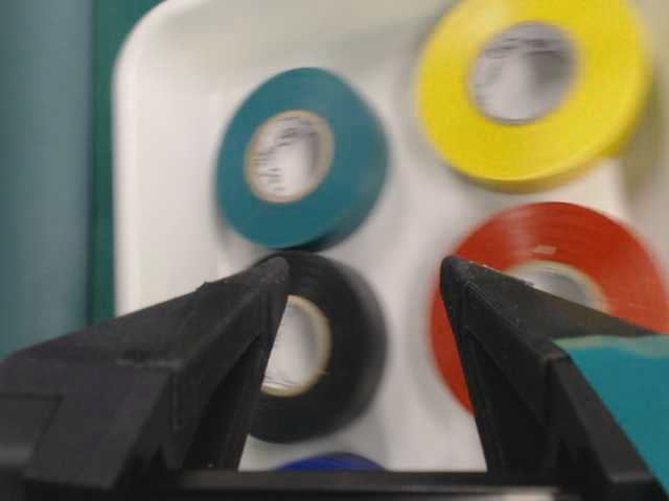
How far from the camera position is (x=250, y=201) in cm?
25.7

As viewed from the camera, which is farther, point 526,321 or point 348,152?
point 348,152

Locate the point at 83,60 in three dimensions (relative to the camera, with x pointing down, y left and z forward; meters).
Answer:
(-0.087, 0.112, 0.309)

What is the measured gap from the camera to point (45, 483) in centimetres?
8.7

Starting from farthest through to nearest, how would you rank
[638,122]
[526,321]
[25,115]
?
[25,115] → [638,122] → [526,321]

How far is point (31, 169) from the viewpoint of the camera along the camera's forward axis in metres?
0.303

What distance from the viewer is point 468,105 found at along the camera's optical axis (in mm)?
225

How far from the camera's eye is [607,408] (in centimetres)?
8.7

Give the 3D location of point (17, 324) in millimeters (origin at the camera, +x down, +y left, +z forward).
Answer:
(35, 135, 293)

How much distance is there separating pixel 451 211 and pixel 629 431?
15.7cm

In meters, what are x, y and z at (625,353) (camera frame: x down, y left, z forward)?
(0.015, -0.043, 0.094)

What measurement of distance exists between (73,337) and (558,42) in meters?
0.179

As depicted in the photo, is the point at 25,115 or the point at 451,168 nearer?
the point at 451,168

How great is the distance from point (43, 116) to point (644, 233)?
0.837 ft

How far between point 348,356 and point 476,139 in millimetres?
85

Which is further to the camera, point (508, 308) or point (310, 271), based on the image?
point (310, 271)

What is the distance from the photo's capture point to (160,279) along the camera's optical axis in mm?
258

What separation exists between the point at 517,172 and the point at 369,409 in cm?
9.9

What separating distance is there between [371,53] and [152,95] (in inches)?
3.54

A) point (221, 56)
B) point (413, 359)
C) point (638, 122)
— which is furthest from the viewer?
point (221, 56)

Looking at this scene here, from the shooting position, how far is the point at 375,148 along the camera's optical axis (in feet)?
0.792

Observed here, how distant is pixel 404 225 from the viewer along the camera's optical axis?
0.247m

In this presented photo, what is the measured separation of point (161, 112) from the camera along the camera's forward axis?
0.895 feet
